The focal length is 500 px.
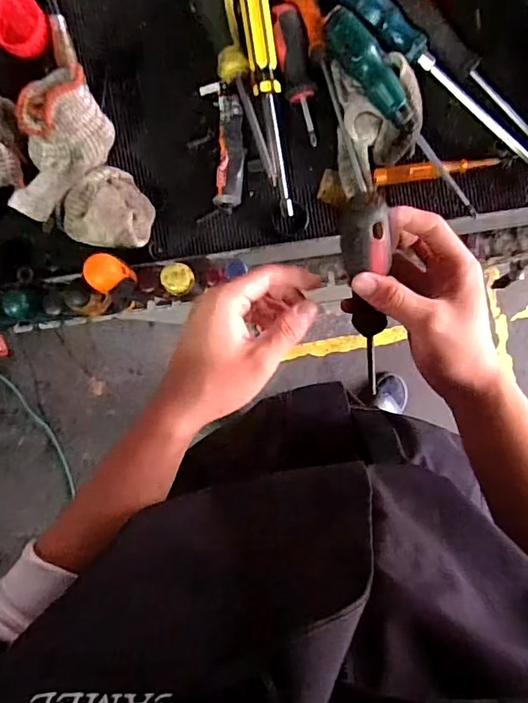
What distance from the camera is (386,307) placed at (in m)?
0.340

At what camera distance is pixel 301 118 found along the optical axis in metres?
0.458

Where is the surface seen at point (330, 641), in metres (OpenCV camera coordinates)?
(0.022, 0.095, 0.152)

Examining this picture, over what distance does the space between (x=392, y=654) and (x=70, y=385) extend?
4.837 ft

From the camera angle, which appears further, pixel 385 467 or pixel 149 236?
pixel 149 236

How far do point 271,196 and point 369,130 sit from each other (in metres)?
0.103

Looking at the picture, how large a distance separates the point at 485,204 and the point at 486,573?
1.070 feet

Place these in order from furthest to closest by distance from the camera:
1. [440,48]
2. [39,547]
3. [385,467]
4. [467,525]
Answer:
1. [440,48]
2. [39,547]
3. [385,467]
4. [467,525]

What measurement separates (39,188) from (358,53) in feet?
0.914

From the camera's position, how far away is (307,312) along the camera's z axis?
14.14 inches

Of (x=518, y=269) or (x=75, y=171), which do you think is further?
(x=518, y=269)

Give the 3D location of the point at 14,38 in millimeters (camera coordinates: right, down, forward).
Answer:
(-212, -267, 480)

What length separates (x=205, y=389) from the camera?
336 mm

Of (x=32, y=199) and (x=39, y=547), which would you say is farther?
(x=32, y=199)

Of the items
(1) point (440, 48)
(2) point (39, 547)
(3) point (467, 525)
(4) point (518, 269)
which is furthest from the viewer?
(4) point (518, 269)

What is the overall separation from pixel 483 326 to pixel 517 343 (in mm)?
1206

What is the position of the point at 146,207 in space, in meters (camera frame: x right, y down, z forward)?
(-0.101, -0.125, 0.466)

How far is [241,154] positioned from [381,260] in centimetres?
19.3

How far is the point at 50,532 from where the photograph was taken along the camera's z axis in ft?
1.198

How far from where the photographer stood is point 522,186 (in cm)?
44.4

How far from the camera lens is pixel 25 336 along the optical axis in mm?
1500

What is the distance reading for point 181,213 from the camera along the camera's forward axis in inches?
18.71

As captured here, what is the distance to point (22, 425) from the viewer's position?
1555 millimetres
